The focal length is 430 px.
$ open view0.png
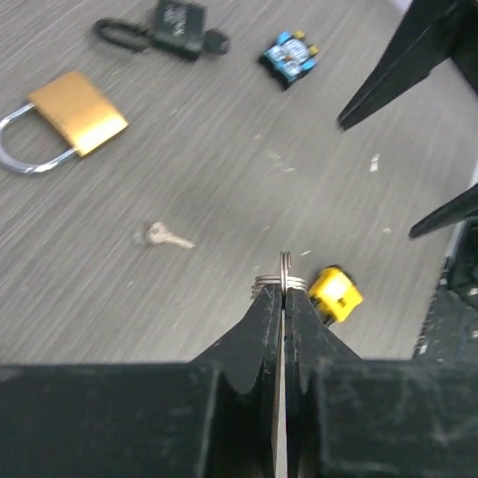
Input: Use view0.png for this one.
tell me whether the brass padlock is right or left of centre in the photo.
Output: left
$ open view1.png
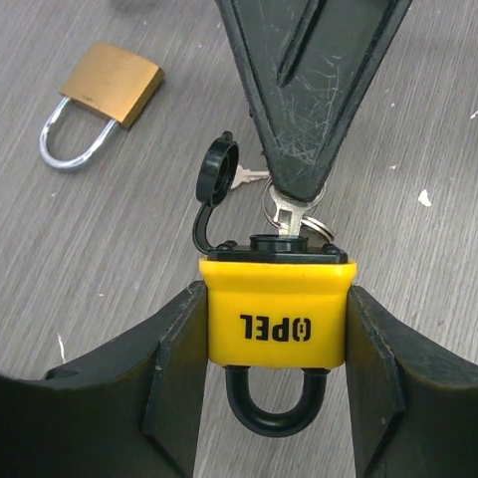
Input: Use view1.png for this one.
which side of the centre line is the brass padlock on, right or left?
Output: left
